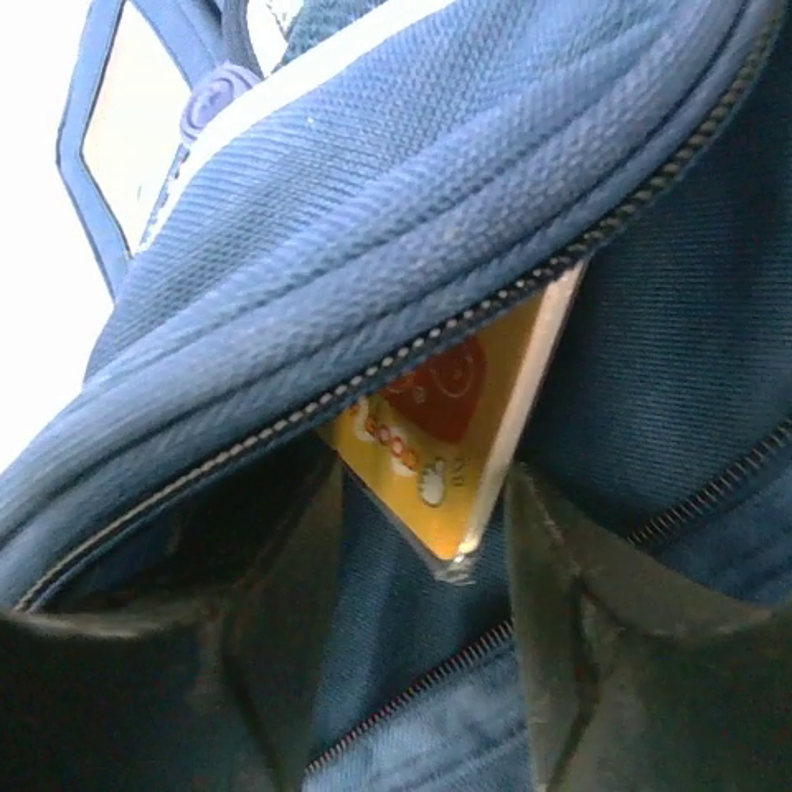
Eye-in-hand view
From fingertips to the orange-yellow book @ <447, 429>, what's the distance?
Roughly 2.9 centimeters.
